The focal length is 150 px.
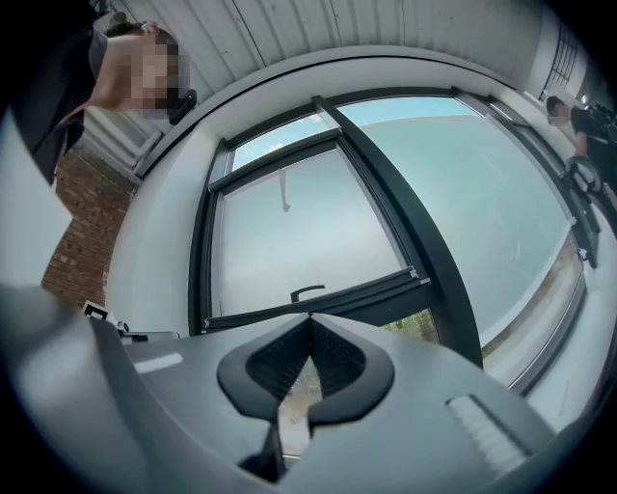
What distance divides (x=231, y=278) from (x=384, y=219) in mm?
670

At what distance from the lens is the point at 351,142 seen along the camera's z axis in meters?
0.592

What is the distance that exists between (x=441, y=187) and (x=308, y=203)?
1.965 ft

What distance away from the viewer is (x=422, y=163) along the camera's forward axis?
545 millimetres

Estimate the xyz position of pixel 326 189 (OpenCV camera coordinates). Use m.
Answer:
(0.071, -0.237, 0.636)

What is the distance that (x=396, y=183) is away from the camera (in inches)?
17.21

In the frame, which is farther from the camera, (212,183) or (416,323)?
(212,183)

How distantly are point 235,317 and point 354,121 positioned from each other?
1.268m

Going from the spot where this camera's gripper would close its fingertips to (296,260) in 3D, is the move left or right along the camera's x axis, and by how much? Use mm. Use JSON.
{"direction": "left", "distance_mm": 47}

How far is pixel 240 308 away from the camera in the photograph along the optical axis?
20.98 inches

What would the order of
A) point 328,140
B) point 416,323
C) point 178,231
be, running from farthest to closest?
1. point 328,140
2. point 178,231
3. point 416,323

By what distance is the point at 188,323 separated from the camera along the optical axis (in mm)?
441

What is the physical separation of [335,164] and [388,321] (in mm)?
710

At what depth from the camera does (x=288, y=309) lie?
0.431 meters

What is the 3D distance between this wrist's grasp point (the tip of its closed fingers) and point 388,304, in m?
0.358

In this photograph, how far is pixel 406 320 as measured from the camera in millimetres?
365

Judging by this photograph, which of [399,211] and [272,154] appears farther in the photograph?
[272,154]

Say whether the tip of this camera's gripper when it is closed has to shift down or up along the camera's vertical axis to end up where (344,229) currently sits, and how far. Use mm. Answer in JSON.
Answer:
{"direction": "up", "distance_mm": 101}

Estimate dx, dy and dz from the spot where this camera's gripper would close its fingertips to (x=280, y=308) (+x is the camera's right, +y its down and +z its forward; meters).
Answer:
(-0.092, 0.162, 0.333)

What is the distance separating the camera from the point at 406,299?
347 mm

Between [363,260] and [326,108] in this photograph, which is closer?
[363,260]

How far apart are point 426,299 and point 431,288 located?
0.033m

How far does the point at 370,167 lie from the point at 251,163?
0.614 m

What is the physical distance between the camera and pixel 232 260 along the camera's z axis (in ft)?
2.064

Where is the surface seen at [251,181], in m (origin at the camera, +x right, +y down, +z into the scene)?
(-0.347, -0.349, 0.776)

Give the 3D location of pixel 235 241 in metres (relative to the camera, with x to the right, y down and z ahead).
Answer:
(-0.368, 0.000, 0.665)

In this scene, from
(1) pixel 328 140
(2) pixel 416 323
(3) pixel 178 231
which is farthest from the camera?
(1) pixel 328 140
